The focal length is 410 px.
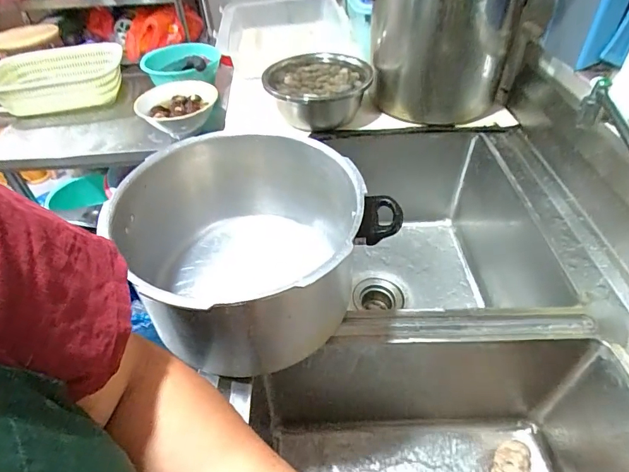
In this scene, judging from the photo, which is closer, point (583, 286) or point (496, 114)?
point (583, 286)

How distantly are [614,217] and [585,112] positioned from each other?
16.7cm

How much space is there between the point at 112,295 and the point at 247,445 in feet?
0.512

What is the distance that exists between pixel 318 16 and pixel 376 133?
2.331 feet

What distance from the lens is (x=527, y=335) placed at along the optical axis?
0.544 metres

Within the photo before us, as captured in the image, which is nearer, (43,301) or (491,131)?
(43,301)

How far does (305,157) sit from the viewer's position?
0.567 metres

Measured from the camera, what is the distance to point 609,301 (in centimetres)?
57.9

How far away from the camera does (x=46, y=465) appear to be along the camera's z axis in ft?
0.627

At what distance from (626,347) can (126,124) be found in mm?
1107

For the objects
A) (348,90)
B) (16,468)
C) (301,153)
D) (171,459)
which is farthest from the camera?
(348,90)

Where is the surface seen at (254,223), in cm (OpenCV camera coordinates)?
(-10.0, -2.2, 67.1)

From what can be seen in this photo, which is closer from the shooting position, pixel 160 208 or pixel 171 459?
pixel 171 459

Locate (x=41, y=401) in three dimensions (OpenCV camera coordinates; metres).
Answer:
(-0.145, 0.087, 0.214)

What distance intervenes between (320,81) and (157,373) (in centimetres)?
71.6

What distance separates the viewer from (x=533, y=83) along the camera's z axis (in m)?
0.866

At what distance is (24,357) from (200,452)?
0.505 feet

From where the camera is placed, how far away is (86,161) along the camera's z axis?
1023mm

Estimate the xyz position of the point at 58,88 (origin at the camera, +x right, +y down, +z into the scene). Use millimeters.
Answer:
(-761, -437, 1157)

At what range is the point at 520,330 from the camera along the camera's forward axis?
1.790 feet

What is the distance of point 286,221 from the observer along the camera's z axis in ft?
2.215

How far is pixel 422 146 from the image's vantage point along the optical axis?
90.5 cm

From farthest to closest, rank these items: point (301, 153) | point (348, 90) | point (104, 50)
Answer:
point (104, 50) > point (348, 90) > point (301, 153)
